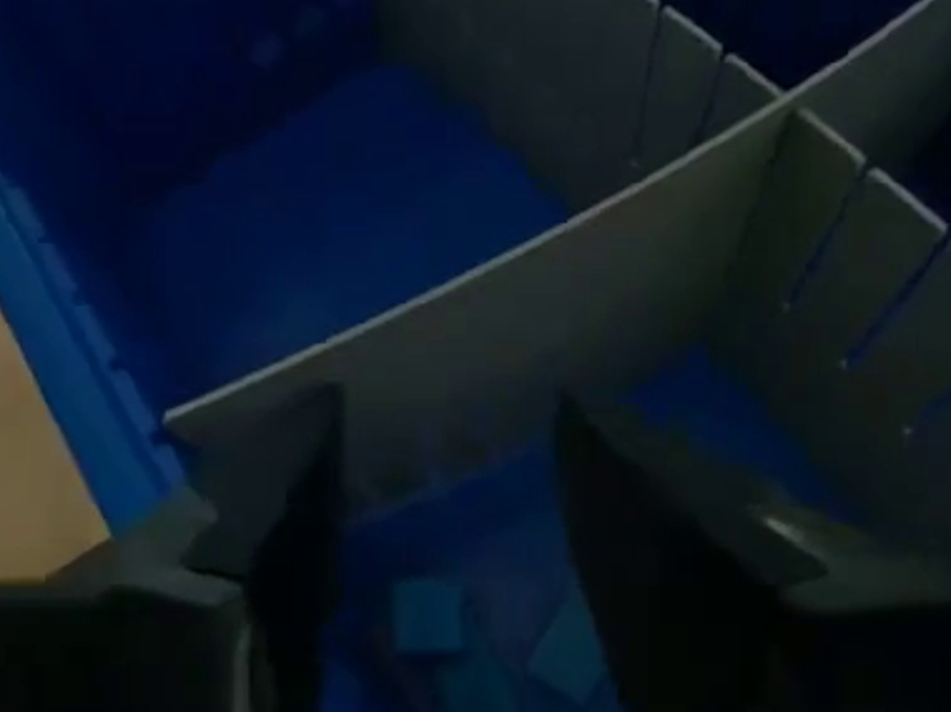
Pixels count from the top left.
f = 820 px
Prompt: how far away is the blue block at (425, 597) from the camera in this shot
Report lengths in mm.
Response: Depth: 374 millimetres.

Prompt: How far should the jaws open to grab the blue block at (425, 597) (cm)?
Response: 3.0 centimetres wide.

